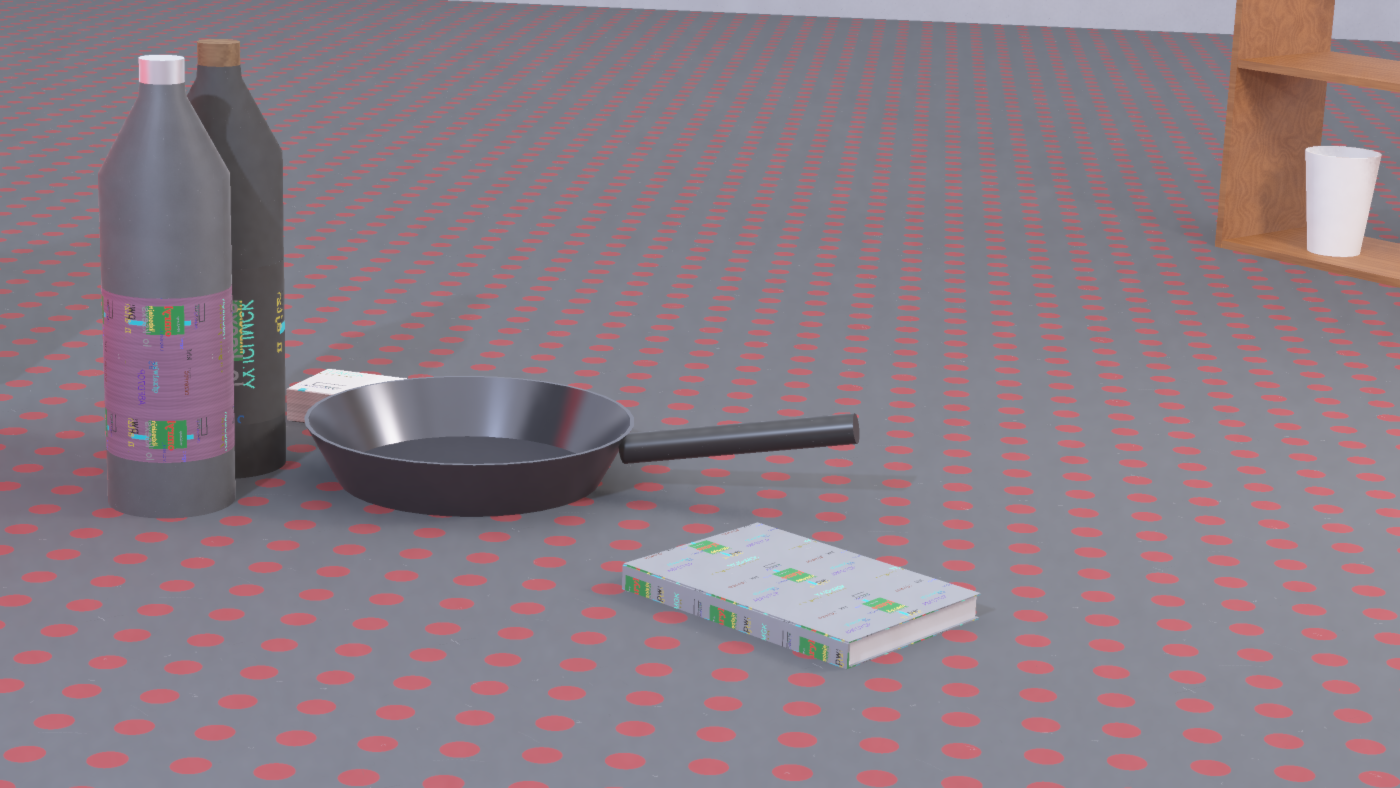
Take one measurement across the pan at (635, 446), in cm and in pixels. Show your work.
Actual size ≈ 35.9 cm
Endpoints: (318, 446), (828, 446)
Apparent size = 828 − 318 = 510 px
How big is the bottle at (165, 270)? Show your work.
Actual size ≈ 31.5 cm
Endpoints: (161, 55), (170, 517)
Apparent size = √((170 − 161)² + (517 − 55)²) = 462 px
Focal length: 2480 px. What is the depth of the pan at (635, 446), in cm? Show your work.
Depth = focal length × actual size / apparent size = 2480 × 35.9 / 510 = 174.6 cm
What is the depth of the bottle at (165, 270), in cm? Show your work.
Depth = focal length × actual size / apparent size = 2480 × 31.5 / 462 = 169.1 cm
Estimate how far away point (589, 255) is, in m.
2.592
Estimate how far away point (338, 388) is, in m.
1.947
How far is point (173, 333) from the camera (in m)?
1.673
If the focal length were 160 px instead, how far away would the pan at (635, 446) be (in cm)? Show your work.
Depth = focal length × actual size / apparent size = 160 × 35.9 / 510 = 11.3 cm
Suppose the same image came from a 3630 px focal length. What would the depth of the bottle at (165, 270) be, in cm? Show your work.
Depth = focal length × actual size / apparent size = 3630 × 31.5 / 462 = 247.5 cm
